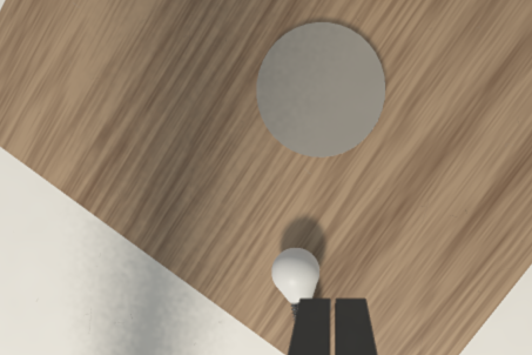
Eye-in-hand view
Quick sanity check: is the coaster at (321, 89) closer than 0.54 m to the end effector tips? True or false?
true
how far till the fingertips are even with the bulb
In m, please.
Looks like 0.214 m.
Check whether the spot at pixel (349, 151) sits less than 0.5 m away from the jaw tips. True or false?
true
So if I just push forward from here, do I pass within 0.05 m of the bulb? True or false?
false
